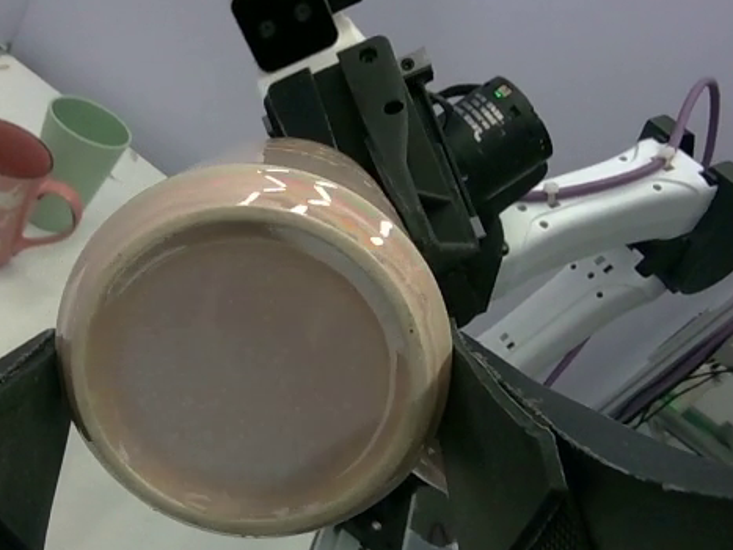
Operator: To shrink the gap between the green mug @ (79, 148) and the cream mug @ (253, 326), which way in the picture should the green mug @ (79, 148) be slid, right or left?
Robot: right
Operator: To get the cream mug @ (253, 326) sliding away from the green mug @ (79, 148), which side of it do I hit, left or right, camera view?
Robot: left
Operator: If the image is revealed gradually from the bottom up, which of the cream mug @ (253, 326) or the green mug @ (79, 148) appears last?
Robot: the green mug
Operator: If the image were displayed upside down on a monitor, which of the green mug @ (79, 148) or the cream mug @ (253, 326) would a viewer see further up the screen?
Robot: the cream mug
